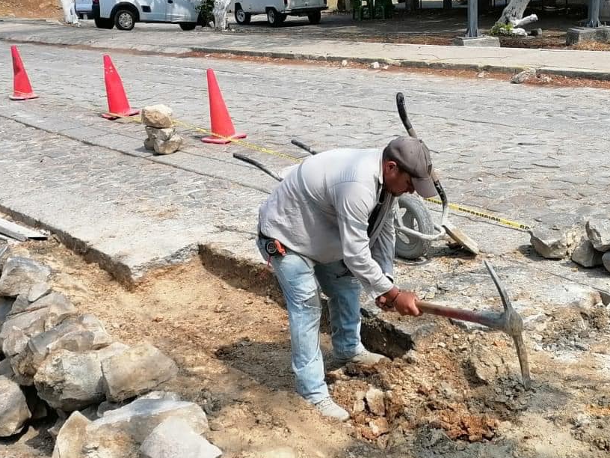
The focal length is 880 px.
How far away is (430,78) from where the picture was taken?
14025 mm

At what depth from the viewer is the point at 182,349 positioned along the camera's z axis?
4998mm

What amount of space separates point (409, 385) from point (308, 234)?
0.96 m

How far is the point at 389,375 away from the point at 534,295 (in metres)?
1.07

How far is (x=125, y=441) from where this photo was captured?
3.58 m

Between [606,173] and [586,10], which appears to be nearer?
[606,173]

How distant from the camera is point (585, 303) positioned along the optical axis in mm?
4866

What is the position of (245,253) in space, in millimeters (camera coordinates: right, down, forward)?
(-396, 167, 5913)

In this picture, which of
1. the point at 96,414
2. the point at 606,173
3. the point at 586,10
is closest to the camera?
the point at 96,414

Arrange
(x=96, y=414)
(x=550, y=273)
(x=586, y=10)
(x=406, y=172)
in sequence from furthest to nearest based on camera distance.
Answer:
(x=586, y=10)
(x=550, y=273)
(x=96, y=414)
(x=406, y=172)

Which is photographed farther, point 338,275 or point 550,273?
point 550,273

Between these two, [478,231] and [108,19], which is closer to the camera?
[478,231]

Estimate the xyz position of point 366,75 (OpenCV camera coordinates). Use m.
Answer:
(1.01, -2.47, 14.50)

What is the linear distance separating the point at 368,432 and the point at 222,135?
586 centimetres

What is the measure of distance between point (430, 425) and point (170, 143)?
5.56 m

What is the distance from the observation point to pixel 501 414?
4.08m

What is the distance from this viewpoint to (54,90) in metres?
14.1

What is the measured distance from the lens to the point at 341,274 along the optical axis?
437 centimetres

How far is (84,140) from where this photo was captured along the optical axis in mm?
9992

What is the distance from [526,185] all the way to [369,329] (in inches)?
107

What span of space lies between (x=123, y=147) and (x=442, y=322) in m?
5.61

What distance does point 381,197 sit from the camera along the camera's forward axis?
155 inches

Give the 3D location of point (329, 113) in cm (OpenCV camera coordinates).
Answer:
(31, -141, 1093)
